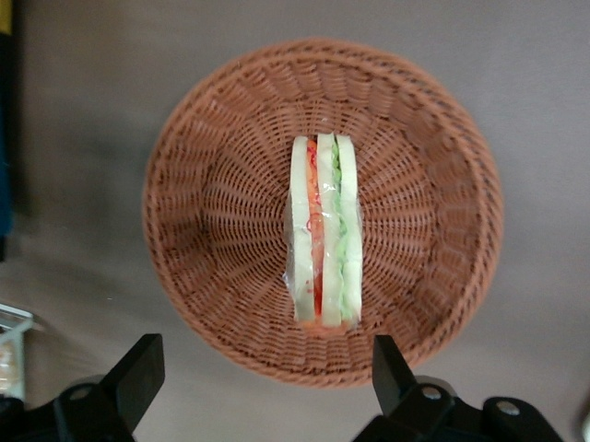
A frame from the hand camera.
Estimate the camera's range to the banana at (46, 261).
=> I don't see a banana.
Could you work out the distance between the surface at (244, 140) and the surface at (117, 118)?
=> 13.3 centimeters
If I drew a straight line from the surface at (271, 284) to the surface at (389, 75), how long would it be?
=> 21.5 centimeters
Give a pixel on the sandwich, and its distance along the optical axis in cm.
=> (324, 244), 24.2 centimeters
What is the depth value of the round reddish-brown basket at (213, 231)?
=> 35.5 centimeters
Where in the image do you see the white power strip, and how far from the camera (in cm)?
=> I don't see the white power strip anywhere in the frame.
